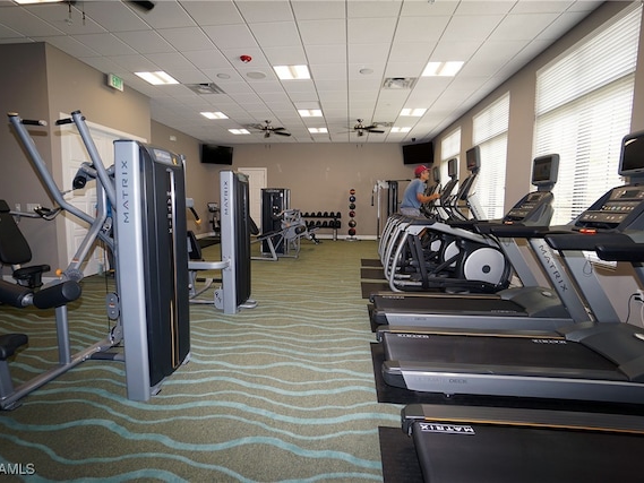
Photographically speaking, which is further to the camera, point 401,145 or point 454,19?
point 401,145

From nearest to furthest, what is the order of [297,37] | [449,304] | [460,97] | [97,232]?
[97,232], [449,304], [297,37], [460,97]

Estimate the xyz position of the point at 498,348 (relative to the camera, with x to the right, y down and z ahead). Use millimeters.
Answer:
(1227, 748, 2419)

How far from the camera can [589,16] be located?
3649 millimetres

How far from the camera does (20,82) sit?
4455mm

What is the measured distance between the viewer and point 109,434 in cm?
174

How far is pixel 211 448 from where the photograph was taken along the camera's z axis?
166 cm

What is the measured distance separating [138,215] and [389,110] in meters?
6.58

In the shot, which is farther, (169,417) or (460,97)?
(460,97)

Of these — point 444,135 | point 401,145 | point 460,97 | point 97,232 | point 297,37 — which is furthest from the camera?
point 401,145

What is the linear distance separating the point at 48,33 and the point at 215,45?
1.98m

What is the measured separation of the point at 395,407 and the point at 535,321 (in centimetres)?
169

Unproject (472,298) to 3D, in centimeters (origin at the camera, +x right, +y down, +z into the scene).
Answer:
(157, 59, 363)

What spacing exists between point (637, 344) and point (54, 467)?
324cm

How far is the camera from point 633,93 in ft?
10.1

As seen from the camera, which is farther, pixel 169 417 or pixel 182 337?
pixel 182 337

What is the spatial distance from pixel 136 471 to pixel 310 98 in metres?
6.36

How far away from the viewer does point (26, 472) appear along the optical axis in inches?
59.2

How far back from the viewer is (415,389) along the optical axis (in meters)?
2.03

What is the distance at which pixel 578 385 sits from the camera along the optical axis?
6.40 feet

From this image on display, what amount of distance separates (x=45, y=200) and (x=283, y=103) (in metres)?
4.35

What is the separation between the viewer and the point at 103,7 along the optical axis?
3.51 meters

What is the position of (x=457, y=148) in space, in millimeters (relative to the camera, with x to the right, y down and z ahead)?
(3251, -2225, 8325)
